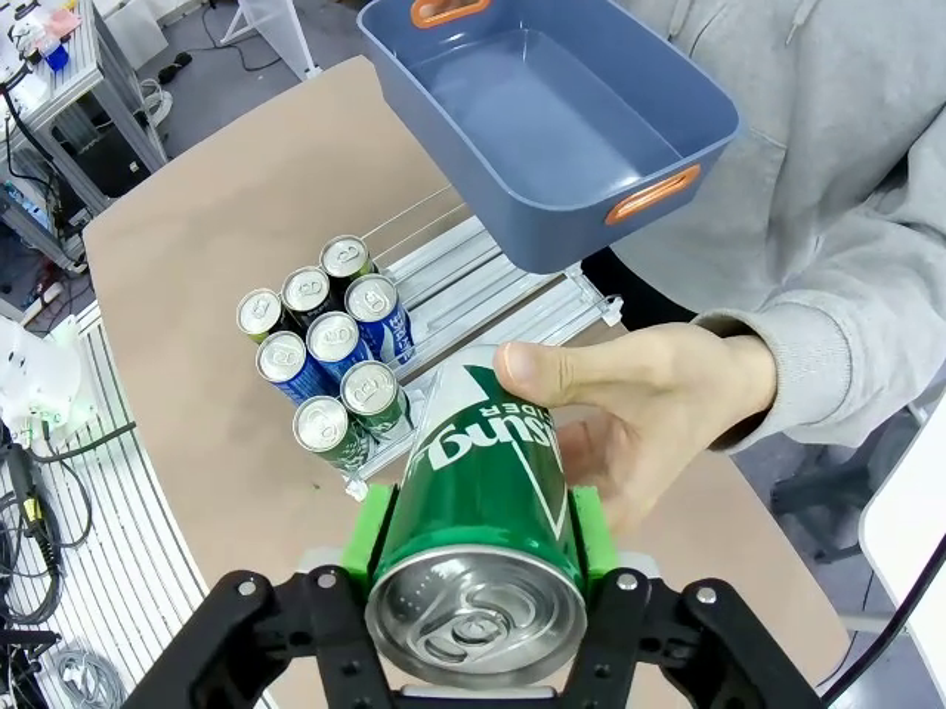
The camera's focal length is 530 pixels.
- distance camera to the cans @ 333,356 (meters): 0.483
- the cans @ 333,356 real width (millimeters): 49
